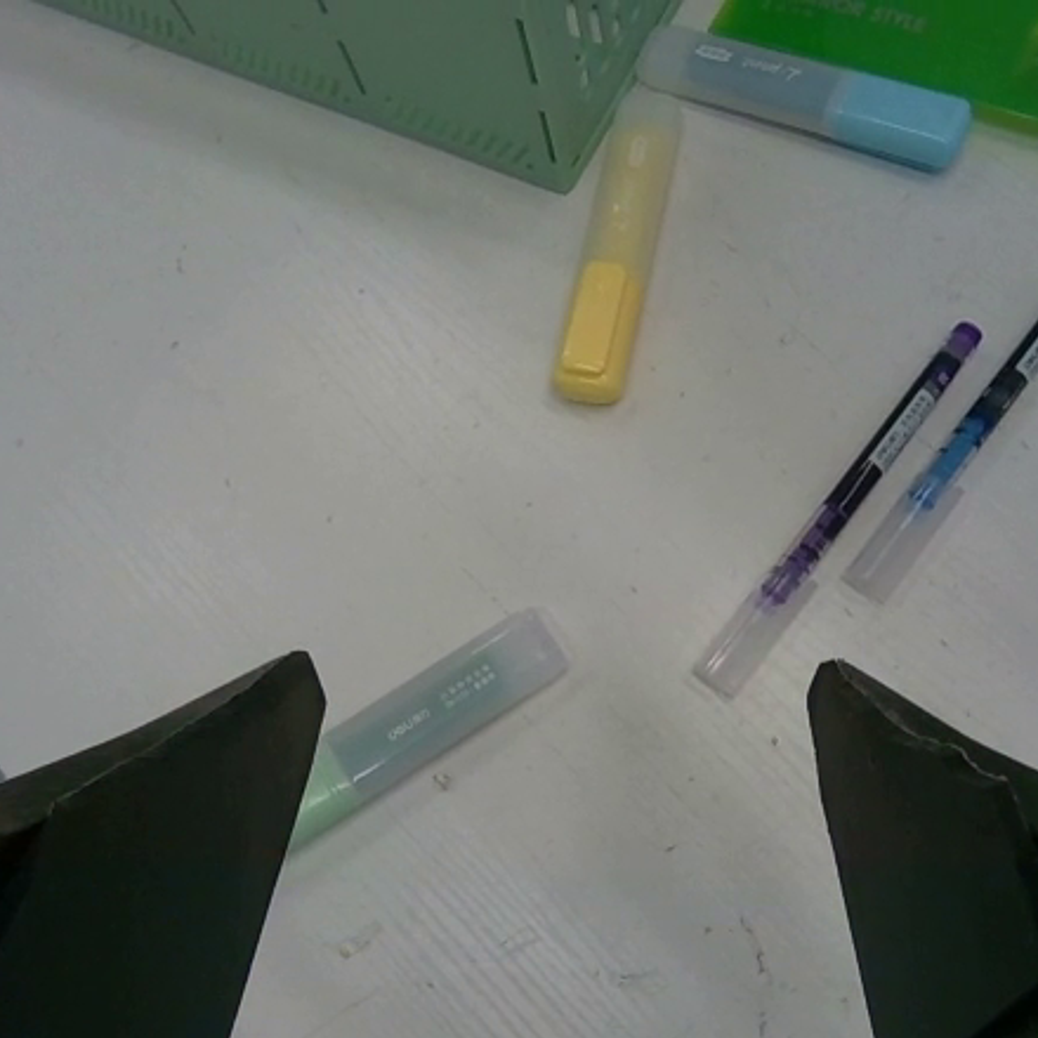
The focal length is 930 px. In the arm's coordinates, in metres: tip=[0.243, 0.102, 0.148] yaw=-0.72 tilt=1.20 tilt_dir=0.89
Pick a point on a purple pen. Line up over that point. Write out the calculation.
Purple pen: at (777, 600)
Spot straight below the gripper: (627, 772)
Gap right in the picture ≈ 0.046 m
Gap up in the picture ≈ 0.051 m
Picture right, in the arm's axes = (cos(yaw), sin(yaw)) = (cos(-0.72), sin(-0.72)) = (0.752, -0.659)
Picture up, in the arm's axes = (-sin(yaw), cos(yaw)) = (0.659, 0.752)
Move = gap right · picture right + gap up · picture up = 0.046 · (0.752, -0.659) + 0.051 · (0.659, 0.752) = (0.068, 0.008) m
Goal = tip + move = (0.243, 0.102) + (0.068, 0.008) = (0.311, 0.110) m
Length of the move = √(0.068² + 0.008²) = 0.068 m
Lined up before the move (within 0.02 m)? 0.068 ≥ 0.02, so no
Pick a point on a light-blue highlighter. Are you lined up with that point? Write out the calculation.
Light-blue highlighter: at (902, 123)
Spot straight below the gripper: (627, 772)
Gap right in the picture ≈ 0.094 m
Gap up in the picture ≈ 0.210 m
Picture right, in the arm's axes = (cos(yaw), sin(yaw)) = (cos(-0.72), sin(-0.72)) = (0.752, -0.659)
Picture up, in the arm's axes = (-sin(yaw), cos(yaw)) = (0.659, 0.752)
Move = gap right · picture right + gap up · picture up = 0.094 · (0.752, -0.659) + 0.210 · (0.659, 0.752) = (0.209, 0.096) m
Goal = tip + move = (0.243, 0.102) + (0.209, 0.096) = (0.452, 0.198) m
Length of the move = √(0.209² + 0.096²) = 0.230 m
Lined up (within 0.02 m)? 0.230 ≥ 0.02, so no
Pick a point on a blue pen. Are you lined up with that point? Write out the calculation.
Blue pen: at (918, 513)
Spot straight below the gripper: (627, 772)
Gap right in the picture ≈ 0.091 m
Gap up in the picture ≈ 0.078 m
Picture right, in the arm's axes = (cos(yaw), sin(yaw)) = (cos(-0.72), sin(-0.72)) = (0.752, -0.659)
Picture up, in the arm's axes = (-sin(yaw), cos(yaw)) = (0.659, 0.752)
Move = gap right · picture right + gap up · picture up = 0.091 · (0.752, -0.659) + 0.078 · (0.659, 0.752) = (0.120, -0.001) m
Goal = tip + move = (0.243, 0.102) + (0.120, -0.001) = (0.363, 0.101) m
Length of the move = √(0.120² + (-0.001)²) = 0.120 m
Lined up (within 0.02 m)? 0.120 ≥ 0.02, so no
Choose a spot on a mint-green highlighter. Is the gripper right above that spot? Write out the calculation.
Mint-green highlighter: at (395, 737)
Spot straight below the gripper: (627, 772)
Gap right in the picture ≈ -0.070 m
Gap up in the picture ≈ 0.010 m
Picture right, in the arm's axes = (cos(yaw), sin(yaw)) = (cos(-0.72), sin(-0.72)) = (0.752, -0.659)
Picture up, in the arm's axes = (-sin(yaw), cos(yaw)) = (0.659, 0.752)
Move = gap right · picture right + gap up · picture up = -0.070 · (0.752, -0.659) + 0.010 · (0.659, 0.752) = (-0.046, 0.054) m
Goal = tip + move = (0.243, 0.102) + (-0.046, 0.054) = (0.197, 0.156) m
Length of the move = √((-0.046)² + 0.054²) = 0.071 m
Lined up (within 0.02 m)? 0.071 ≥ 0.02, so no
